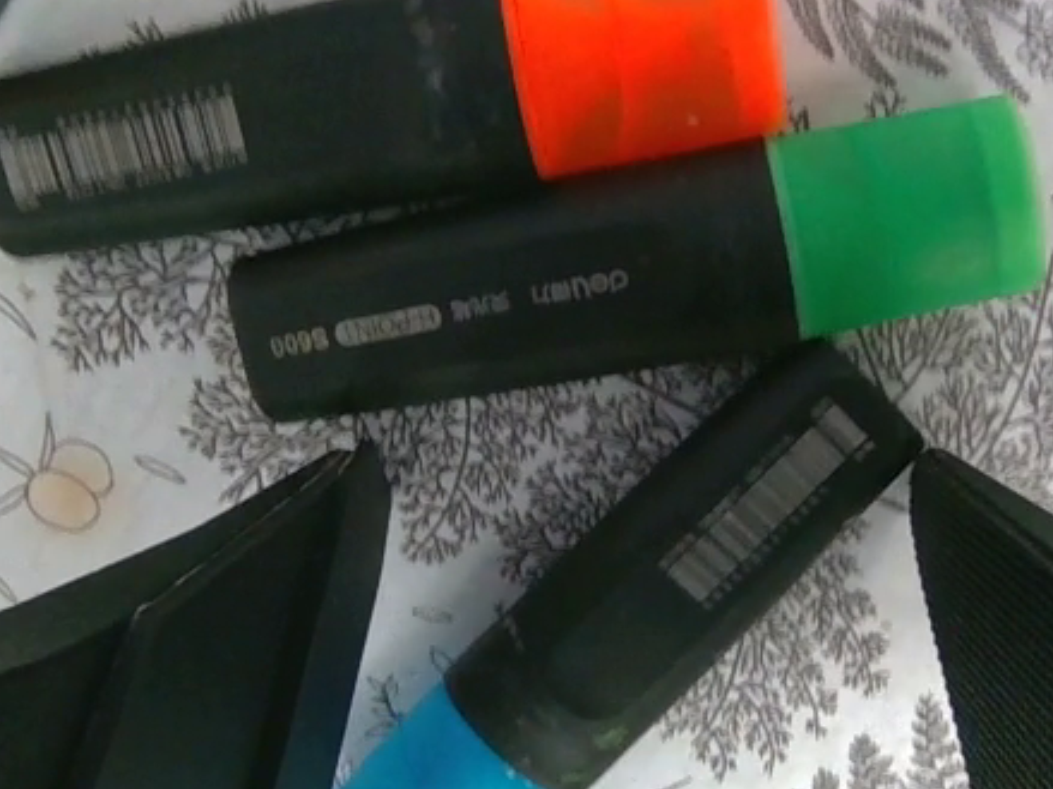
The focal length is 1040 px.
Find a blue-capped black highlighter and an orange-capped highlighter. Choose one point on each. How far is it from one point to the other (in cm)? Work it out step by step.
Blue-capped black highlighter: pixel (644, 595), depth ≈ 14.0 cm
Orange-capped highlighter: pixel (353, 94), depth ≈ 12.6 cm
Difference across the image ≈ 7.4 cm
Depth difference = 14.0 - 12.6 = 1.4 cm
Total distance = √(difference across the image² + depth difference²) = √(7.4² + 1.4²) = 7.5 cm
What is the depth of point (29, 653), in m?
0.073
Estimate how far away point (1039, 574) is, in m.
0.097
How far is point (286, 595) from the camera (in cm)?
10.8
